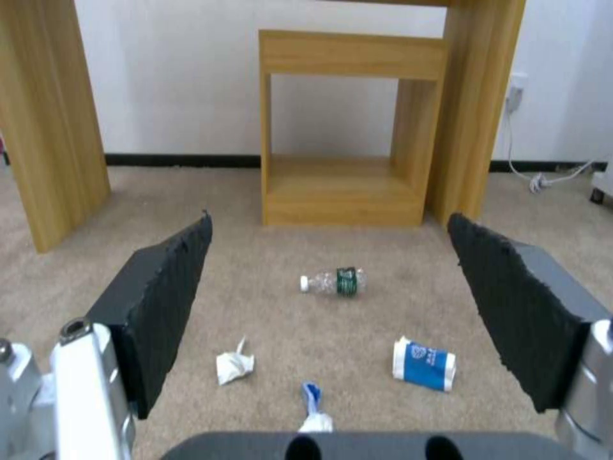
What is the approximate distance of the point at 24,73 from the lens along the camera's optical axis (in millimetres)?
834

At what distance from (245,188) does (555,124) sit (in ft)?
5.174

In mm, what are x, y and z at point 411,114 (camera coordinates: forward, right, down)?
(1161, 393, -328)

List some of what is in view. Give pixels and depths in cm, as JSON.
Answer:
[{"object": "bottle", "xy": [334, 282], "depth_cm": 80.8}]

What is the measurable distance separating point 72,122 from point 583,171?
2358mm

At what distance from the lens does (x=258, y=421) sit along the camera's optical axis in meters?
0.565

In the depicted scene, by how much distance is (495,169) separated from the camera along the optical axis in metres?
1.622

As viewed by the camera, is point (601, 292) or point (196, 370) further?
point (601, 292)

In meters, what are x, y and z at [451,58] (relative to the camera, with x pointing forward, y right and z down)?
(1.045, 0.493, -0.439)

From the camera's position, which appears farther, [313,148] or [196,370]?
[313,148]

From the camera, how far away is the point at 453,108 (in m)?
1.037

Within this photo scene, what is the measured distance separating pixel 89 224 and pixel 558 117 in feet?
6.979

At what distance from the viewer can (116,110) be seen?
139.4cm

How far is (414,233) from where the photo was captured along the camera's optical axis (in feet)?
3.576

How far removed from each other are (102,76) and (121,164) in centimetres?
29.8

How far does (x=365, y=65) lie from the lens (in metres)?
0.938

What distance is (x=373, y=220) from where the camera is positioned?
110.6cm
